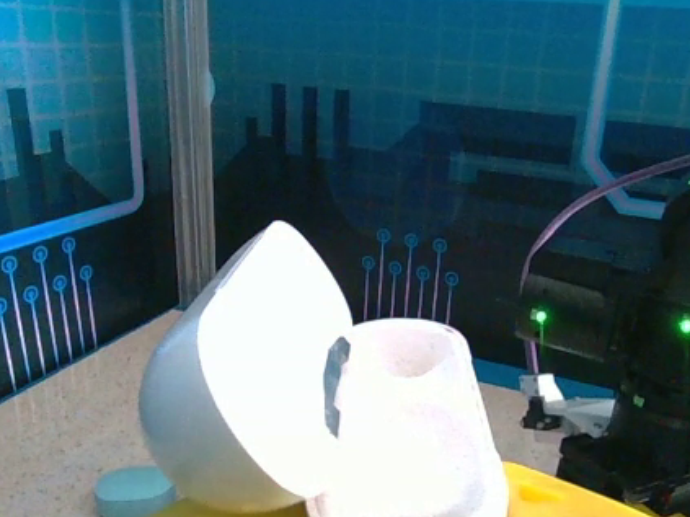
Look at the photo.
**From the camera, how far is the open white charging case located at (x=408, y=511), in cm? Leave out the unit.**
6.1

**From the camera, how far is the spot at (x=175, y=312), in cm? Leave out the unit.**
86.1

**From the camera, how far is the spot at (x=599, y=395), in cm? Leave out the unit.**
69.4

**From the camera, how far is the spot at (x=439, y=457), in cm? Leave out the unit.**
6.4

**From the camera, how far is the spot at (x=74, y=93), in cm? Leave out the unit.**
69.7

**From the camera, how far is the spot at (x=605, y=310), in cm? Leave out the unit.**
37.1

